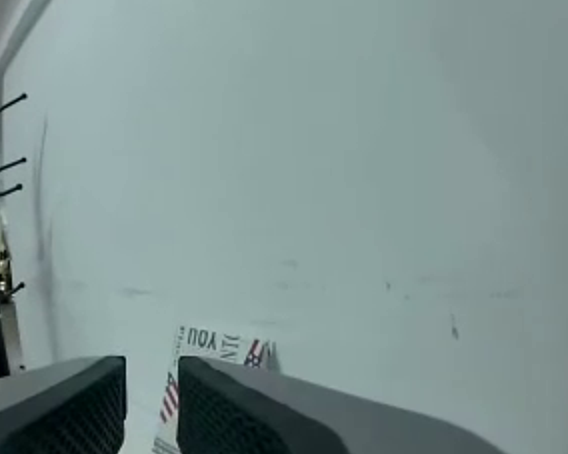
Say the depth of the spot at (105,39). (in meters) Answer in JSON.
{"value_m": 0.588}
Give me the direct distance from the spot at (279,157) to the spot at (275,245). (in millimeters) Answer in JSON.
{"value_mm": 124}
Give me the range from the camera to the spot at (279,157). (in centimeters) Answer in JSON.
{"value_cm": 43.8}
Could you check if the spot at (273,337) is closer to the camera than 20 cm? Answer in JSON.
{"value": false}
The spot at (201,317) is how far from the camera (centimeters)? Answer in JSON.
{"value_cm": 51.1}
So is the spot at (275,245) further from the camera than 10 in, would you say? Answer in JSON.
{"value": true}
